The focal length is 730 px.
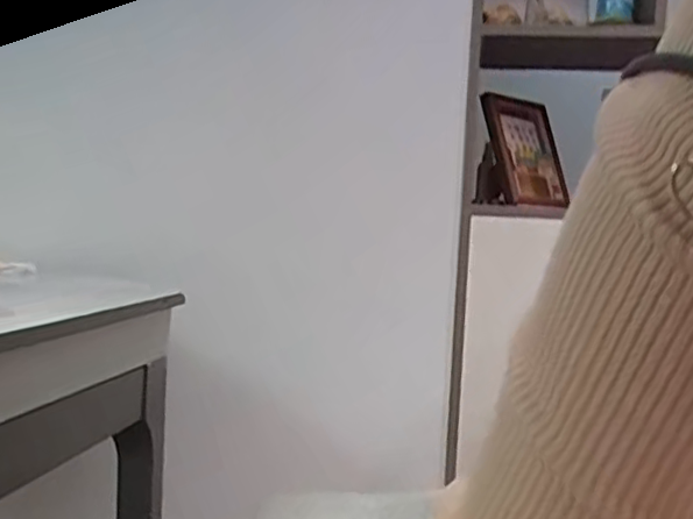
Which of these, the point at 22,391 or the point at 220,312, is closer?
the point at 22,391

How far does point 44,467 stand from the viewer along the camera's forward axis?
810 mm

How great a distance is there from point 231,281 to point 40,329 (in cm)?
43.7

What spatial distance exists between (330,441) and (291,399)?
168 millimetres

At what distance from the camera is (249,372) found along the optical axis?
4.424 feet

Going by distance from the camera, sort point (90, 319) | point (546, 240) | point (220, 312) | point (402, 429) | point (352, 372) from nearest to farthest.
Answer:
1. point (90, 319)
2. point (220, 312)
3. point (546, 240)
4. point (352, 372)
5. point (402, 429)

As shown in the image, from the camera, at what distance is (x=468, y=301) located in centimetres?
123.5

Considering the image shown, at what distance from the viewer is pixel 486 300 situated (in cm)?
126.0

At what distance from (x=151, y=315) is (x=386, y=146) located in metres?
0.463

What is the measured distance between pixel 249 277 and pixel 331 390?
0.419 metres

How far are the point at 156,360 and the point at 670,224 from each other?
92.2 centimetres

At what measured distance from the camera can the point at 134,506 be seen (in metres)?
1.196

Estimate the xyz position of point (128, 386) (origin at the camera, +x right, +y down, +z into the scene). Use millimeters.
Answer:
(-293, 172, 977)

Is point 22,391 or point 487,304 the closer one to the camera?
point 22,391

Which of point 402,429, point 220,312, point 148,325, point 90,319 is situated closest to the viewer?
point 90,319

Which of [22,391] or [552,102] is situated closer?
[22,391]

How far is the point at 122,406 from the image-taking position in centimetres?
97.0

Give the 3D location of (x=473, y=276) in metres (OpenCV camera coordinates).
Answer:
(0.216, 0.029, 1.233)

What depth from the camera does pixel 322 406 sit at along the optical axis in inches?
59.23

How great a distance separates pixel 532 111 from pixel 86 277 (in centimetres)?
86.4

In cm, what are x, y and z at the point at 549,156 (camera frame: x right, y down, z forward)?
(38.3, -19.5, 136.9)

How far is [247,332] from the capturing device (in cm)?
126.3

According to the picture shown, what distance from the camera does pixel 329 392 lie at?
4.893 ft
